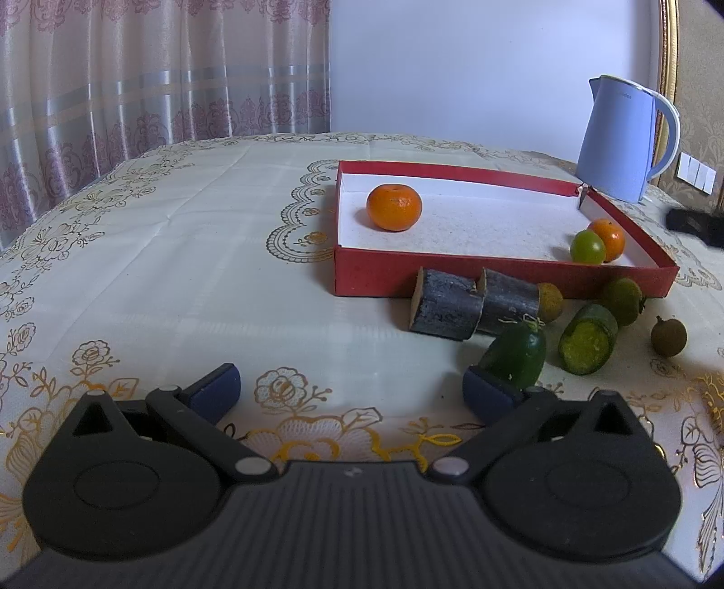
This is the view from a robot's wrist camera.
Question: If a person described the green tomato seen at (587, 246) as being to the left of the dimpled big orange seen at (393, 205) here, did they make an error?
[a] no
[b] yes
Answer: b

Question: With image x growing to the right, if the target is the dimpled big orange seen at (393, 205) and the gripper is at the blue electric kettle seen at (616, 150), is the error (target x minus gripper x) negative or positive?
[a] positive
[b] negative
Answer: b

Question: To lose sight of the green tomato seen at (587, 246) as quickly as possible by panning, which way should the camera go, left or right?
[a] left
[b] right
Answer: a

